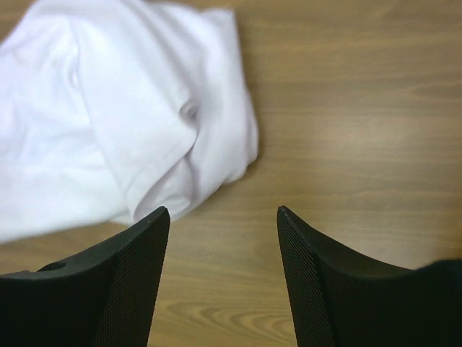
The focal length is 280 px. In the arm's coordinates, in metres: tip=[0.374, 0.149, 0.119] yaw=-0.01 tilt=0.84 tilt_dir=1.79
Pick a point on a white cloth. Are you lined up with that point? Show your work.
White cloth: pixel (127, 117)
Spot straight below the gripper: (255, 189)
Gap right in the image ≈ -0.096 m
Gap up in the image ≈ 0.061 m
Image right, in the arm's axes = (cos(yaw), sin(yaw)) = (cos(-0.01), sin(-0.01)) = (1.000, -0.010)
Image up, in the arm's axes = (-sin(yaw), cos(yaw)) = (0.010, 1.000)
Move = gap right × image right + gap up × image up = -0.096 × (1.000, -0.010) + 0.061 × (0.010, 1.000) = (-0.095, 0.062) m
Target = tip + move = (0.374, 0.149) + (-0.095, 0.062) = (0.279, 0.211) m
Distance to move = √((-0.095)² + 0.062²) = 0.113 m
Lined up (within 0.02 m)? 0.113 ≥ 0.02, so no
